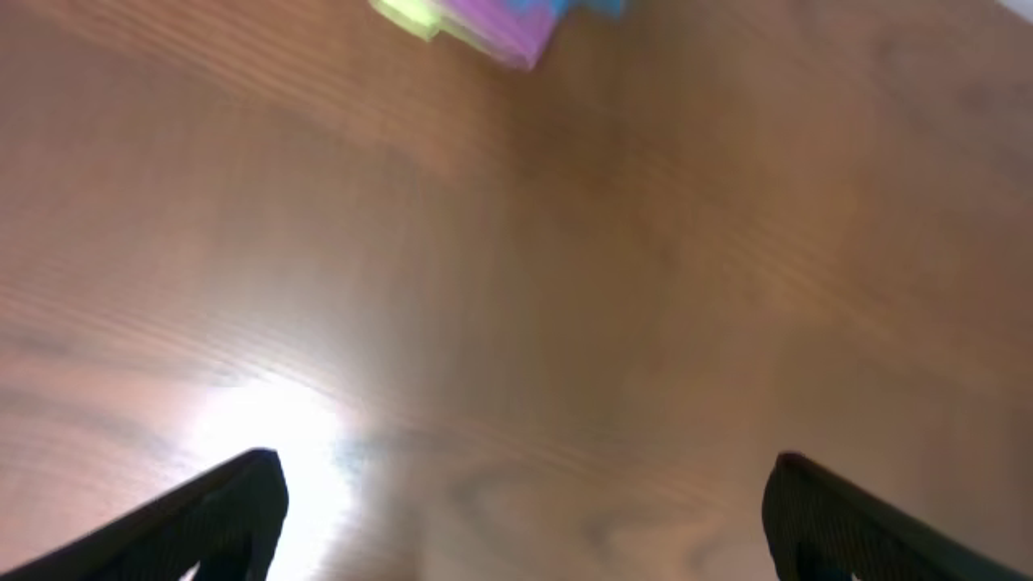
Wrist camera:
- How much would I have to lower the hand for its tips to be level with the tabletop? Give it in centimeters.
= 29.3
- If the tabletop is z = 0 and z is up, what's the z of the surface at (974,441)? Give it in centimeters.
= 0.0
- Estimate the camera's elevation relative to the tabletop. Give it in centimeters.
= 38.4
